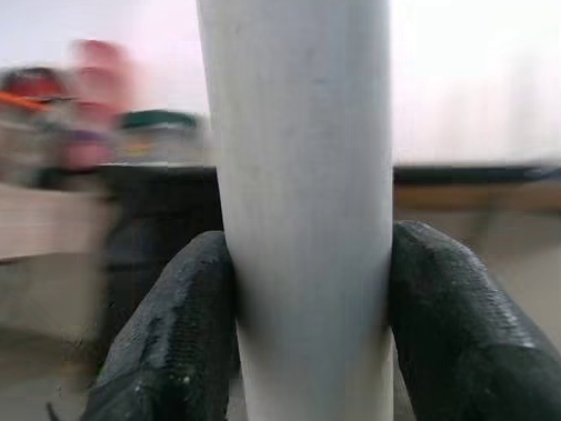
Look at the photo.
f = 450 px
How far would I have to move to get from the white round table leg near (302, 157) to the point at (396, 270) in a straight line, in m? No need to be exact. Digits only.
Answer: 0.03
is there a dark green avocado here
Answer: no
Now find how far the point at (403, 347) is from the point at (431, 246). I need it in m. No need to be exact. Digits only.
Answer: 0.02
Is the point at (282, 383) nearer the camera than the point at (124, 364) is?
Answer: no
